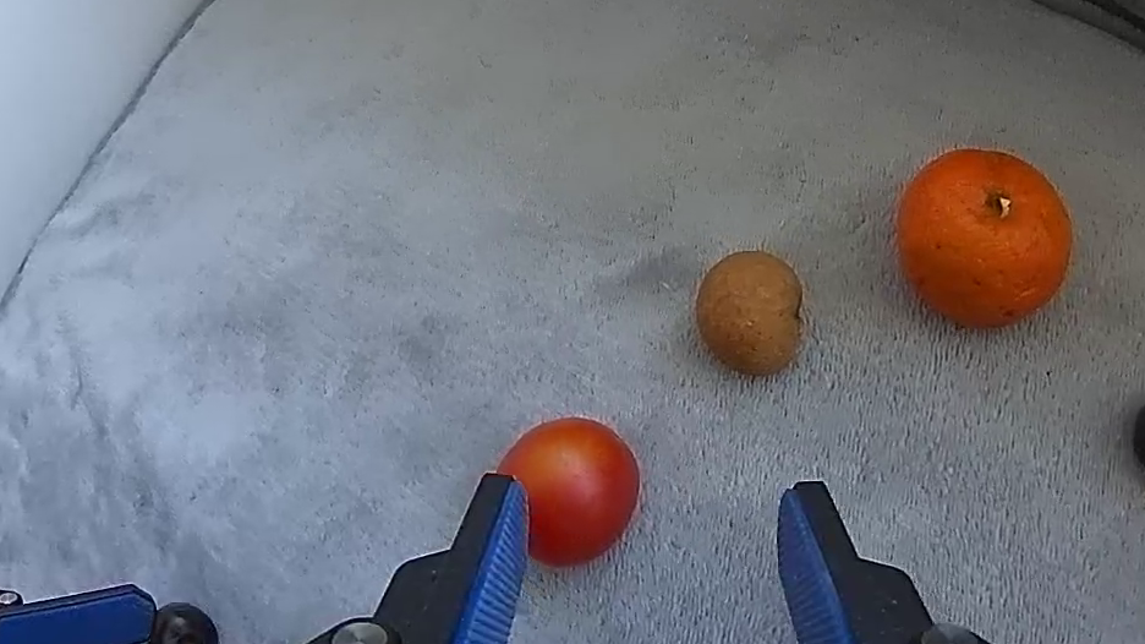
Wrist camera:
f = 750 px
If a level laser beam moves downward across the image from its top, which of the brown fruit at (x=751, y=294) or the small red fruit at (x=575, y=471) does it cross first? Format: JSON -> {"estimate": "the brown fruit"}
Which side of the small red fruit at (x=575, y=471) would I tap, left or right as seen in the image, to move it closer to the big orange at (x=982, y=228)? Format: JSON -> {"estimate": "left"}
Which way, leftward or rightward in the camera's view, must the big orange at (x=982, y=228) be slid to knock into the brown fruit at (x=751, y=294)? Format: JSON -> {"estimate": "leftward"}
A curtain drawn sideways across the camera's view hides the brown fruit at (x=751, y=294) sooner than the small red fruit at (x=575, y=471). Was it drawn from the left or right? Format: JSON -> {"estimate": "right"}
